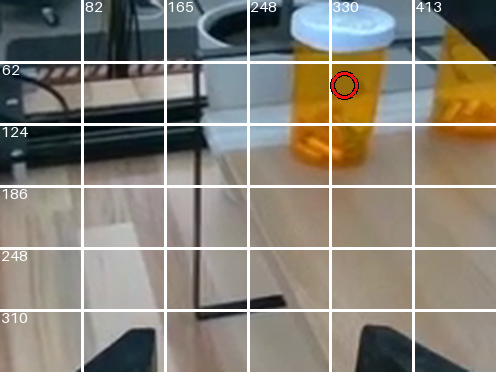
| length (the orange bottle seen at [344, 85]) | 2.9 inches |
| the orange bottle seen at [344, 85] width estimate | 1.6 inches |
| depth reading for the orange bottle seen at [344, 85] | 12.5 inches |
